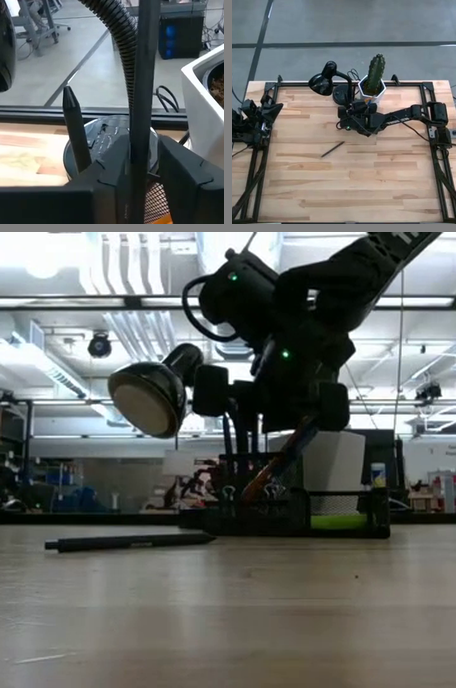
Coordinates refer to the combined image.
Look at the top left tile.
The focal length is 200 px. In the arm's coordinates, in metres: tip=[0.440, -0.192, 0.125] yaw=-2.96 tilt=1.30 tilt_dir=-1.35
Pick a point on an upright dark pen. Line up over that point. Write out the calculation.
Upright dark pen: pixel (138, 81)
Going straight down, the gripper lands at: (147, 145)
Gap right in the picture ≈ -0.001 m
Gap up in the picture ≈ 0.007 m
Picture right, in the arm's axes = (cos(yaw), sin(yaw)) = (cos(-2.96), sin(-2.96)) = (-0.984, -0.181)
Picture up, in the arm's axes = (-sin(yaw), cos(yaw)) = (0.181, -0.984)
Move = gap right · picture right + gap up · picture up = -0.001 · (-0.984, -0.181) + 0.007 · (0.181, -0.984) = (0.002, -0.007) m
Target = tip + move = (0.440, -0.192) + (0.002, -0.007) = (0.442, -0.199) m
Distance to move = √(0.002² + (-0.007)²) = 0.007 m
Lined up before moving (within 0.02 m)? 0.007 < 0.02, so yes
